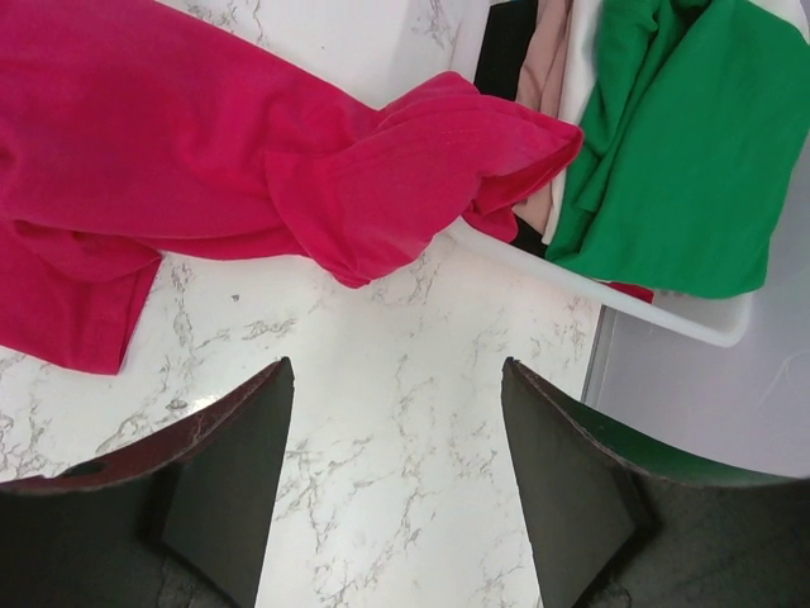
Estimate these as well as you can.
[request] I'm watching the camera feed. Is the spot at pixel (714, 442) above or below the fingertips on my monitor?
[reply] below
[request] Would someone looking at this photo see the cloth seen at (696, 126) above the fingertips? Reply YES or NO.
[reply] YES
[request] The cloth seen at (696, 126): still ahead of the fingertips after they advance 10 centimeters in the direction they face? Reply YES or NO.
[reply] YES
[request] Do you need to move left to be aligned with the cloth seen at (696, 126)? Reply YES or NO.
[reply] NO
